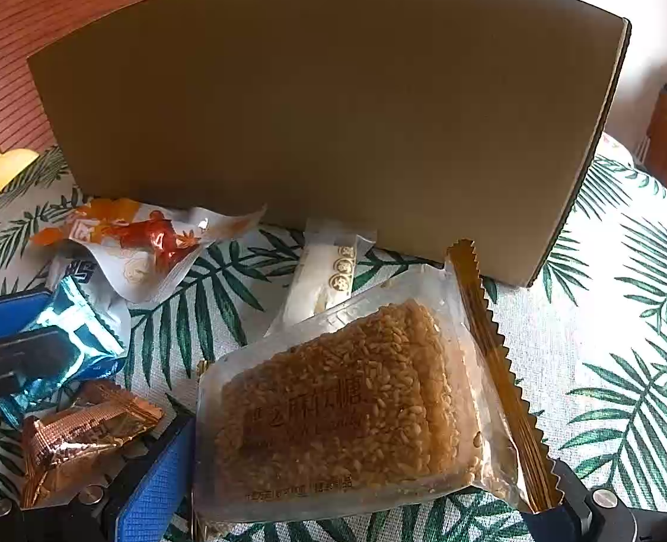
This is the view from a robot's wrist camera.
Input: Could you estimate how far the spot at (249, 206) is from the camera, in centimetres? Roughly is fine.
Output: Around 17 cm.
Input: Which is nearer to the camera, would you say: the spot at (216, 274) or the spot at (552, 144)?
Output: The spot at (552, 144).
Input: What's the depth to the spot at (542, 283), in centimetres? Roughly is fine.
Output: Around 15 cm.
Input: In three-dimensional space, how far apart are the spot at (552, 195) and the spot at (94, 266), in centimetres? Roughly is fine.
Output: Around 19 cm.
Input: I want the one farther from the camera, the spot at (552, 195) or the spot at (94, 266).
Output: The spot at (94, 266).
